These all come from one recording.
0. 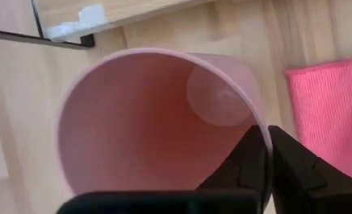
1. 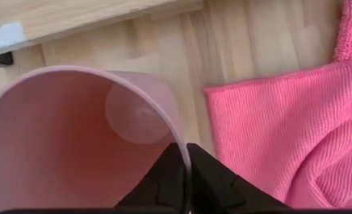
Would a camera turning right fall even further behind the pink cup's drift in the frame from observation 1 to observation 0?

No.

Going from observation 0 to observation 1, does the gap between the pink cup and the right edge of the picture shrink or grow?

Grow.

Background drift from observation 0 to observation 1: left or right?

Left.

